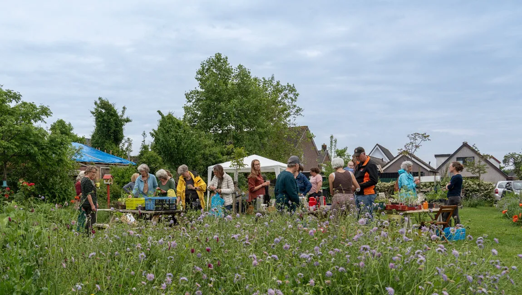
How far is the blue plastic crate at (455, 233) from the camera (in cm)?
826.2
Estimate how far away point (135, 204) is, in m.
8.555
